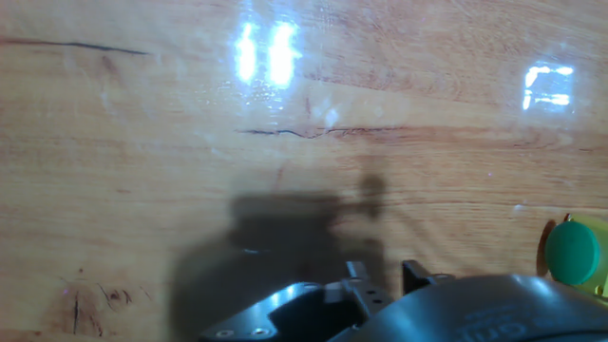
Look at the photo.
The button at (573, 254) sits 417 mm from the camera.
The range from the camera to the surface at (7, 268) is 399 mm.
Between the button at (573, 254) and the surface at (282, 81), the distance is 326 mm.
